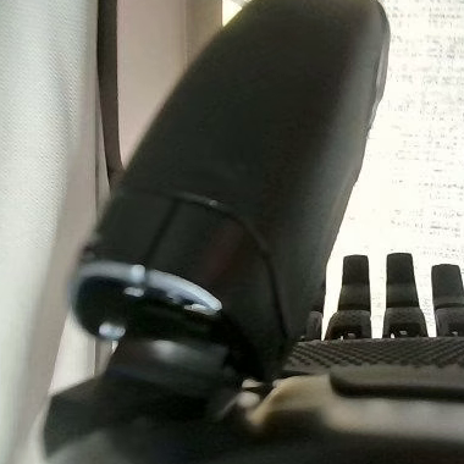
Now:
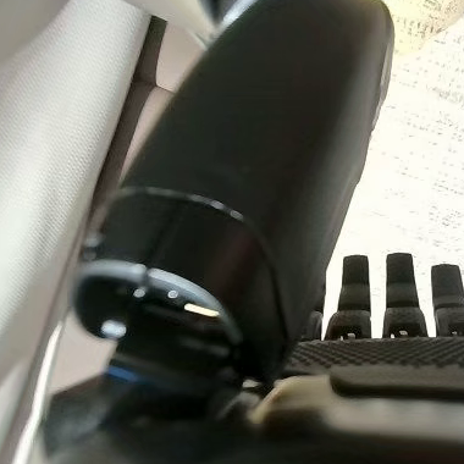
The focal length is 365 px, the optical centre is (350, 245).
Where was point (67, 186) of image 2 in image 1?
[75, 64]
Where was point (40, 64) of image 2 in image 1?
out of view
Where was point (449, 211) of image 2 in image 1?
[453, 39]
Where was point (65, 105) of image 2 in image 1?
out of view
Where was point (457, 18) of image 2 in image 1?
out of view
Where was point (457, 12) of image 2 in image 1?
out of view
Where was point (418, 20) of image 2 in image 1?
out of view
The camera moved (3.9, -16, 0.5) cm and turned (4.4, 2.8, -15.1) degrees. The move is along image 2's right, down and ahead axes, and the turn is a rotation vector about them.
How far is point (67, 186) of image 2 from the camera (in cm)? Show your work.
Match in image 1: (75, 64)
Lens distortion: small
Without the rotation = (75, 64) rotated by (-4.4, -2.8, 15.1) degrees = (112, 26)
Disparity in y = 26 - 186 = -160 px
Pixels from centre = 26 - 245 = -219 px
Depth = (focal length * move down - pixels from centre * move ahead) / disparity = (365 * (-16) - (-219) * 0.5) / (-160) = (-5840 - (-109.5)) / (-160) = -5730.5 / (-160) = 35.8 cm
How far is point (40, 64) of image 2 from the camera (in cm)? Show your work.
Match in image 1: out of view, so can't triangulate
Depth by eye: about 30.4 cm
